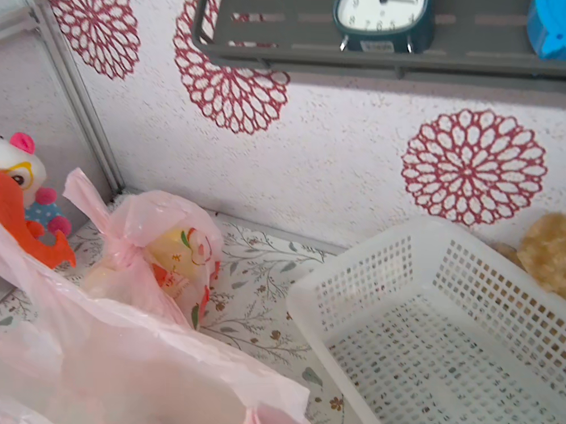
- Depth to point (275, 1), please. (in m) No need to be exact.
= 0.46
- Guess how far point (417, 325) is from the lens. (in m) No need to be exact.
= 0.56
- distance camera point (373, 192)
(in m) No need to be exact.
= 0.63
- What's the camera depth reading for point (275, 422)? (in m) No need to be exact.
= 0.14
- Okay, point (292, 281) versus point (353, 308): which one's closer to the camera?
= point (353, 308)
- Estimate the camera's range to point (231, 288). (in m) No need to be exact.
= 0.64
